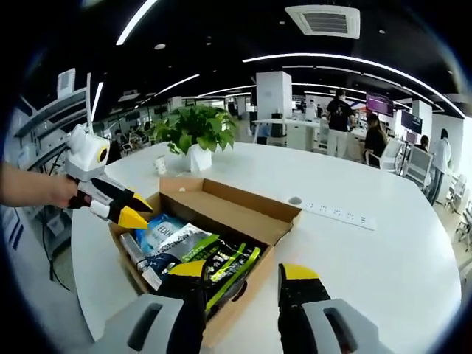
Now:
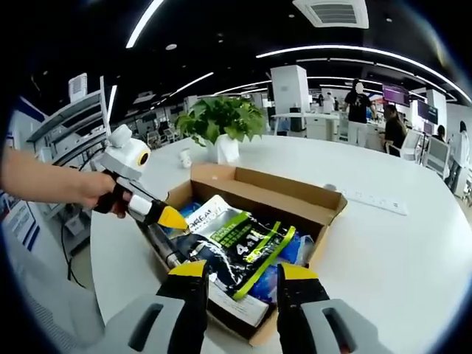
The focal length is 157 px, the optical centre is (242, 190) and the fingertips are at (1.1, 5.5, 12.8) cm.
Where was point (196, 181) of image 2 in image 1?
[164, 193]
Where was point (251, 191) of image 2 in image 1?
[215, 204]
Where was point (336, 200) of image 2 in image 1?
[294, 215]
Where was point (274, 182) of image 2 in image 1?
[238, 195]
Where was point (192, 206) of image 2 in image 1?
[161, 217]
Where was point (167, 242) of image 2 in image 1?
[136, 250]
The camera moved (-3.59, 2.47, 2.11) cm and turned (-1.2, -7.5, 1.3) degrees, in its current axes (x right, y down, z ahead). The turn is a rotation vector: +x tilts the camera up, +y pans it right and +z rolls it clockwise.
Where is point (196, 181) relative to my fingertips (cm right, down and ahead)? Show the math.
Same point in image 1: (164, 193)
Lens distortion: too large to triangulate
Estimated depth ~ 32.7 cm
Right of the camera ~ -9.8 cm
Down from the camera ~ -2.0 cm
From the fingertips = (right, down, depth) - fingertips = (-9.8, -2.0, 32.7) - (1.1, 5.5, 12.8) = (-10.9, -7.5, 19.9) cm
If I closed now, would that point be between the fingertips? no
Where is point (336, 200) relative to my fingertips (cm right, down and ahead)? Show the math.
Same point in image 1: (294, 215)
Lens distortion: too large to triangulate
Estimated depth ~ 28.0 cm
Right of the camera ~ 19.5 cm
Down from the camera ~ 2.0 cm
From the fingertips = (right, down, depth) - fingertips = (19.5, 2.0, 28.0) - (1.1, 5.5, 12.8) = (18.4, -3.5, 15.2) cm
If I closed now, would that point be between the fingertips? no
